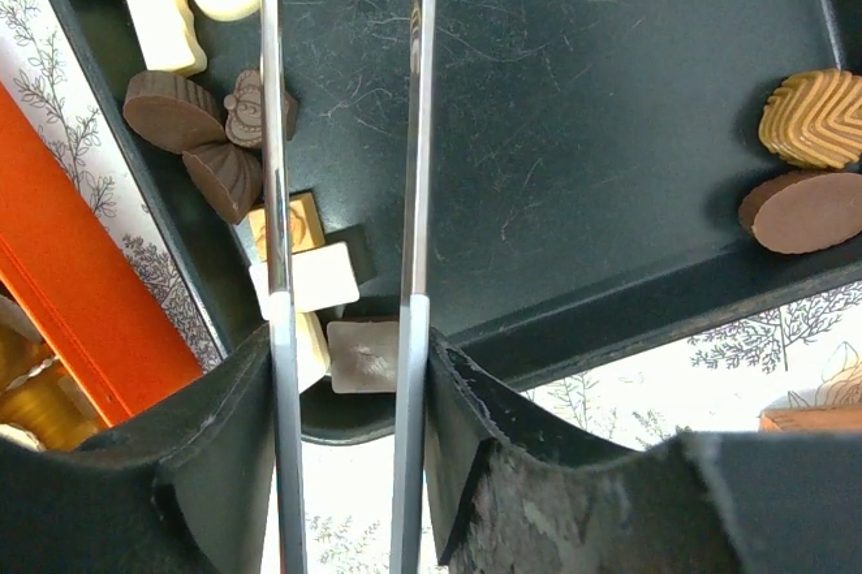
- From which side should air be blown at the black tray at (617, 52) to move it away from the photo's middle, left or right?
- Left.
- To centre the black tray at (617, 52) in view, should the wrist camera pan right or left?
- Right.
